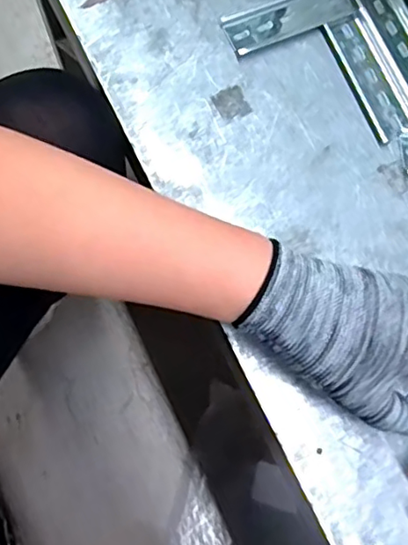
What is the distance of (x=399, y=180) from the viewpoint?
1.363 feet

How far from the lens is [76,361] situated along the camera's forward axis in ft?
2.576

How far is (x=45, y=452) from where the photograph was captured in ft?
2.488

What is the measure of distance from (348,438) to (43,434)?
48.8 centimetres

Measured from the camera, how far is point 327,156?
415 millimetres

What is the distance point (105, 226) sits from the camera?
30.0cm

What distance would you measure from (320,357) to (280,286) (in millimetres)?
42

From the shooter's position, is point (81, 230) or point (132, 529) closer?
point (81, 230)

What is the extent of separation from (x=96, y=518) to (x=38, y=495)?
0.075m

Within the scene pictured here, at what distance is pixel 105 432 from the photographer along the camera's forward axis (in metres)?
0.768

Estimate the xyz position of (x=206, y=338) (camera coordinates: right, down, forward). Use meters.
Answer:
(0.000, 0.081, 0.799)

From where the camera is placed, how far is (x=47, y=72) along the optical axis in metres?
0.389

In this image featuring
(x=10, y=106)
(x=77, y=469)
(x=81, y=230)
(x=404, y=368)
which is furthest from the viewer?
(x=77, y=469)

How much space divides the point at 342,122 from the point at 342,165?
0.106 ft

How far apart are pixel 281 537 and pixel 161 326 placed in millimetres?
281

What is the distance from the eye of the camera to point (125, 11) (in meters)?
0.415

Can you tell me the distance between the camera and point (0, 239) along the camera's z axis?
0.291 meters

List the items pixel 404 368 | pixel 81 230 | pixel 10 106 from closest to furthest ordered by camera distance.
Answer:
1. pixel 81 230
2. pixel 404 368
3. pixel 10 106

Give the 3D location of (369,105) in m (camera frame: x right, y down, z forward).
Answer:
(0.120, -0.124, 0.424)

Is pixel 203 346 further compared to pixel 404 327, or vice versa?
pixel 203 346

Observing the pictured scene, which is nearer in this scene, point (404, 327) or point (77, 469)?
point (404, 327)

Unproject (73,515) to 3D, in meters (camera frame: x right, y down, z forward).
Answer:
(-0.160, 0.283, 0.749)

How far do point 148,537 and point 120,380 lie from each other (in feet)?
0.589
